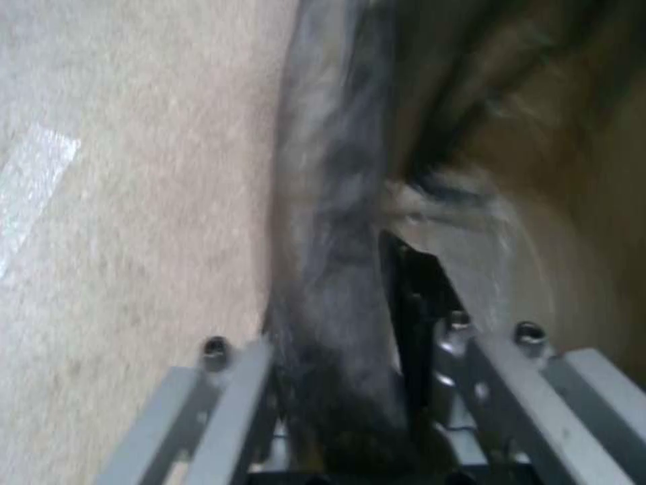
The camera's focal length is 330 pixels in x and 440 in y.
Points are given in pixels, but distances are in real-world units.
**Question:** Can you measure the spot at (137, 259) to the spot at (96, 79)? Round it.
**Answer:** ~5 inches

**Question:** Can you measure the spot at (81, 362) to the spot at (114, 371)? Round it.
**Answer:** ~1 inch

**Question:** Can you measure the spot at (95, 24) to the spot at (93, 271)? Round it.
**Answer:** ~7 inches

